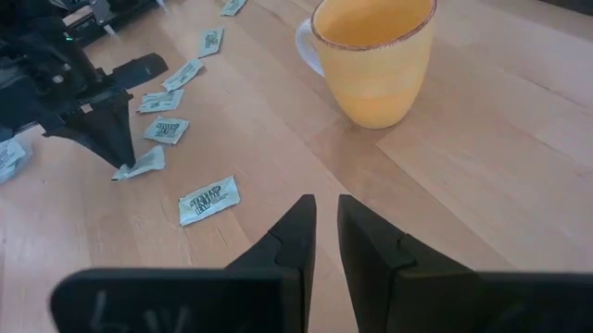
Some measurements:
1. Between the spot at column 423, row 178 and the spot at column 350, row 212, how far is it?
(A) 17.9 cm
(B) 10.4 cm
A
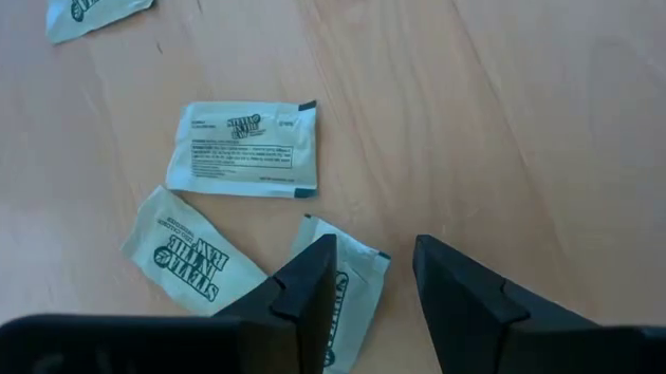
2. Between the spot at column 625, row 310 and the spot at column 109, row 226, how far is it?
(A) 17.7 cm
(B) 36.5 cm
A
